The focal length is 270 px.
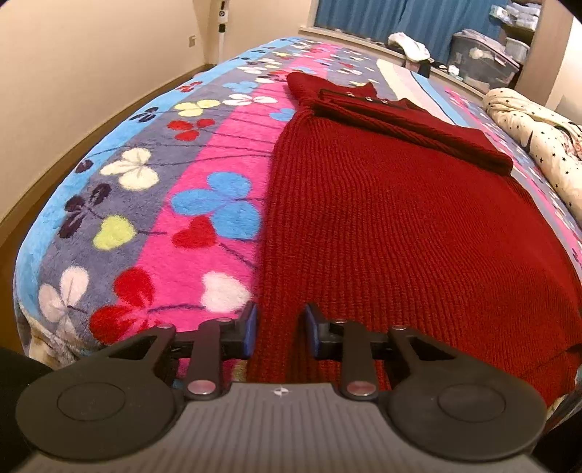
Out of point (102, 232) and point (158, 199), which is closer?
point (102, 232)

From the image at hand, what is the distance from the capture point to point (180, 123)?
29.7cm

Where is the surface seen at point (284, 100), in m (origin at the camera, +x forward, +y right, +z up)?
(0.404, 0.002, 0.234)

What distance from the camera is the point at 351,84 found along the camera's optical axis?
608 mm

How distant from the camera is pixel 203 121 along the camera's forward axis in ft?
1.00

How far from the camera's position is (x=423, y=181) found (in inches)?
11.19

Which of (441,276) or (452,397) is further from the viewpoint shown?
(441,276)

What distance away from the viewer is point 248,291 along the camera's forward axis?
0.17m

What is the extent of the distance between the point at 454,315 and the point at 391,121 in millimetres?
310

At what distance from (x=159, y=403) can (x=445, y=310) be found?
18.7 centimetres

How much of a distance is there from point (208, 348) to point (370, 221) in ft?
0.58

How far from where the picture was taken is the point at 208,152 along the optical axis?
25.8 cm

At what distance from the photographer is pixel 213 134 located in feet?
0.94

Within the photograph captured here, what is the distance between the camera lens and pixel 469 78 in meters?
1.57

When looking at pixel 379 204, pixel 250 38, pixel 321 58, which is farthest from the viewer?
pixel 250 38

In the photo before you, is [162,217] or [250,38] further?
[250,38]

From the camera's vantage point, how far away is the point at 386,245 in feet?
0.66

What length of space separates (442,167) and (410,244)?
0.657 ft

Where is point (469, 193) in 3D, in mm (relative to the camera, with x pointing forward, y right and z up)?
(293, 245, 66)

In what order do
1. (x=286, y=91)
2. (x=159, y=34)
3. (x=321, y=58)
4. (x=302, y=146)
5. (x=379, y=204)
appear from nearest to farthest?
(x=379, y=204), (x=302, y=146), (x=286, y=91), (x=321, y=58), (x=159, y=34)

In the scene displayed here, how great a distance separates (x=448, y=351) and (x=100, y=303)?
19.2 centimetres

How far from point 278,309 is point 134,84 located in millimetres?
1622

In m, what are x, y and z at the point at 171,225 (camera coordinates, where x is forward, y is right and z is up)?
(0.194, -0.085, 0.013)
